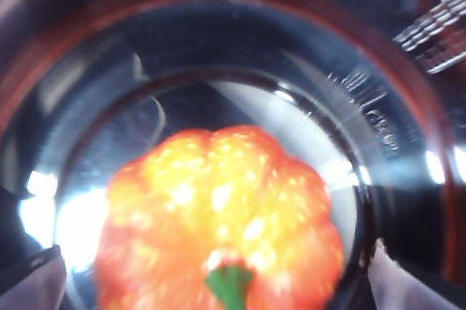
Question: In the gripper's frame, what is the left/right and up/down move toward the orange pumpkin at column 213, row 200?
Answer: Left 0.2 centimeters / up 2.3 centimeters

